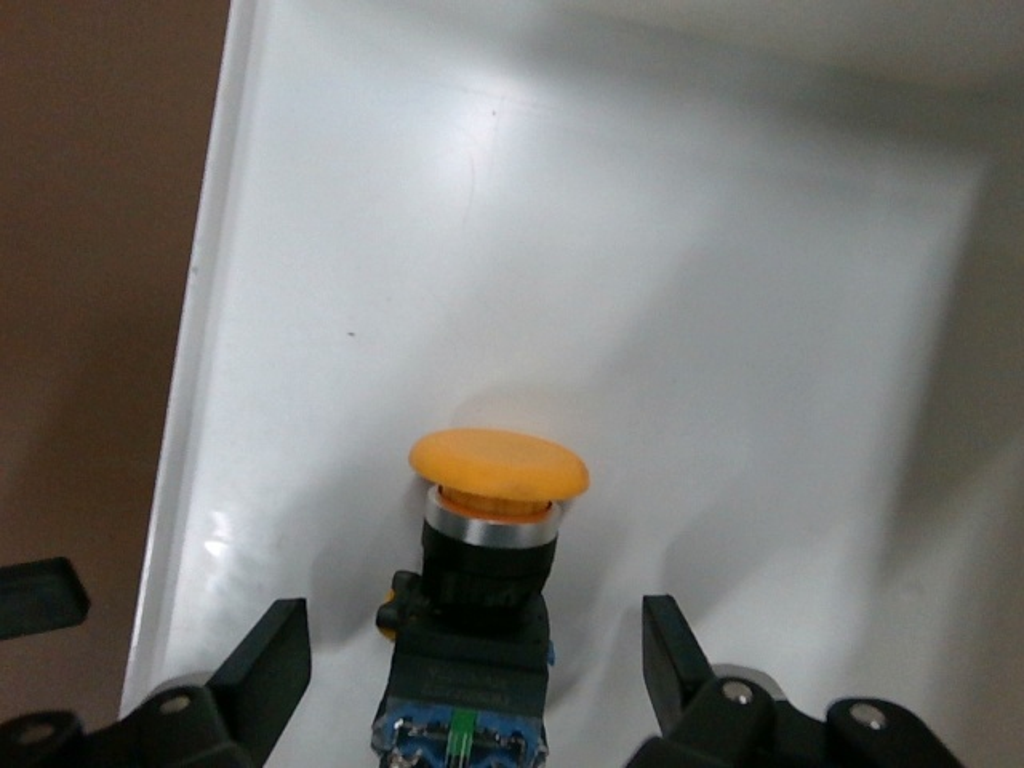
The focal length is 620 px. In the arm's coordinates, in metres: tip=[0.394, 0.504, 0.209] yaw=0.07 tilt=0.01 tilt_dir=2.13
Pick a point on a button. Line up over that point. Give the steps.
Button: pixel (488, 552)
Where the gripper would land: (475, 611)
Offset right in the image ≈ 0.004 m
Offset up in the image ≈ 0.018 m
Image right, in the arm's axes = (cos(yaw), sin(yaw)) = (cos(0.07), sin(0.07)) = (0.998, 0.070)
Image up, in the arm's axes = (-sin(yaw), cos(yaw)) = (-0.070, 0.998)
Move = offset right × image right + offset up × image up = 0.004 × (0.998, 0.070) + 0.018 × (-0.070, 0.998) = (0.003, 0.018) m
Goal = tip + move = (0.394, 0.504) + (0.003, 0.018) = (0.397, 0.522) m
Length of the move = √(0.003² + 0.018²) = 0.018 m
Already lined up (within 0.02 m)? 0.018 < 0.02, so yes
